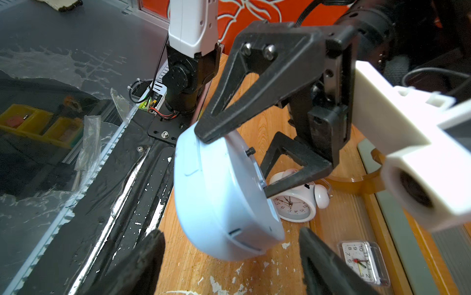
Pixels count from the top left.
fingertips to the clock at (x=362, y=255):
31.6 cm
